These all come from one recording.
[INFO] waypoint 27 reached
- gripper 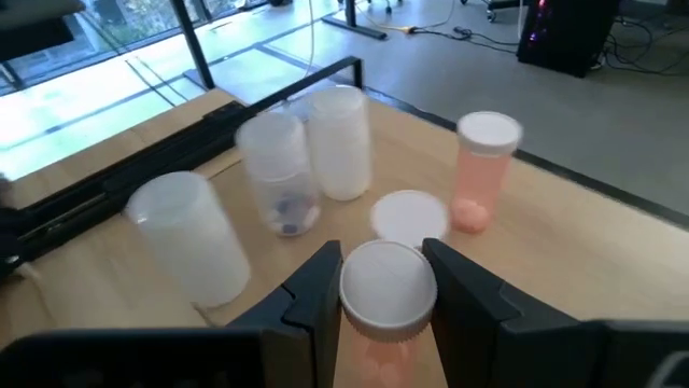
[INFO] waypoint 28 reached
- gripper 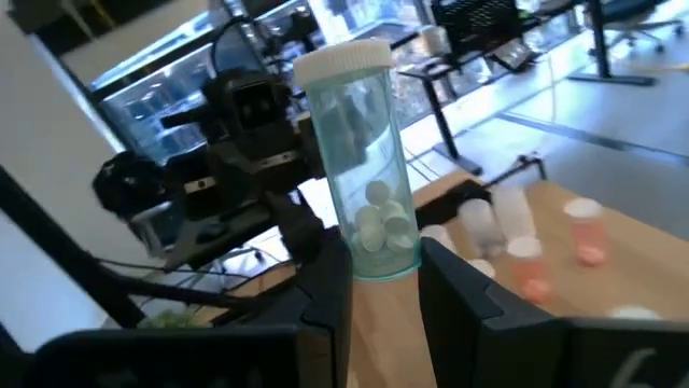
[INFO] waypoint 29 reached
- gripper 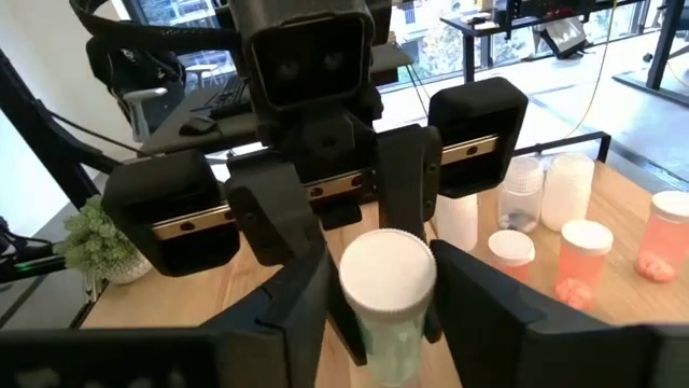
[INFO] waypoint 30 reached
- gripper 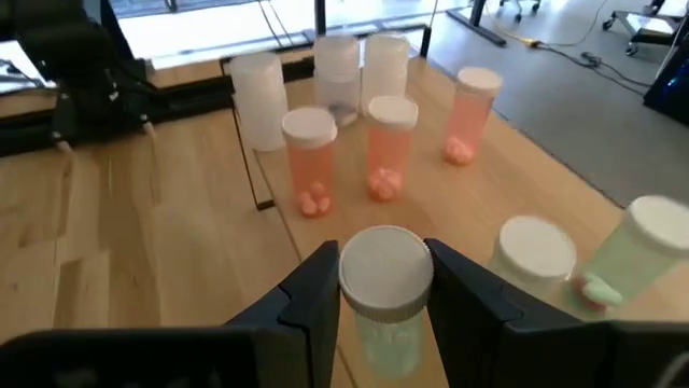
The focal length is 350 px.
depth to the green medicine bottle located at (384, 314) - 0.09 meters
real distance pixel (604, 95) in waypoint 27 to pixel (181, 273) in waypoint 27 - 2.53 meters
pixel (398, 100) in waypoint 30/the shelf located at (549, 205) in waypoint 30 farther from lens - the shelf located at (549, 205) in waypoint 30
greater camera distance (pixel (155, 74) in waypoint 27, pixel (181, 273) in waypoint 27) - pixel (155, 74) in waypoint 27
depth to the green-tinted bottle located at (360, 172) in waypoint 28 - 0.10 meters
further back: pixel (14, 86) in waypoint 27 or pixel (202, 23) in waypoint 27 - pixel (202, 23) in waypoint 27
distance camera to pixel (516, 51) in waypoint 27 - 2.50 meters
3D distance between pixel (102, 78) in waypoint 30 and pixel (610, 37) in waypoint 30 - 3.57 meters
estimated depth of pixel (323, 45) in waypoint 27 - 2.81 meters
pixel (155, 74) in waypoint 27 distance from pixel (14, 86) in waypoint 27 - 1.06 meters
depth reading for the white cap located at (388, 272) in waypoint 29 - 0.09 meters
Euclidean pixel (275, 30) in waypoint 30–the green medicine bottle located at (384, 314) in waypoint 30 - 3.13 meters
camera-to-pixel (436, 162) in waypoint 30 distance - 0.25 meters
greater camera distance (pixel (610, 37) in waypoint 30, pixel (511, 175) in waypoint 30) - pixel (610, 37) in waypoint 30
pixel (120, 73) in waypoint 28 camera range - 3.16 meters
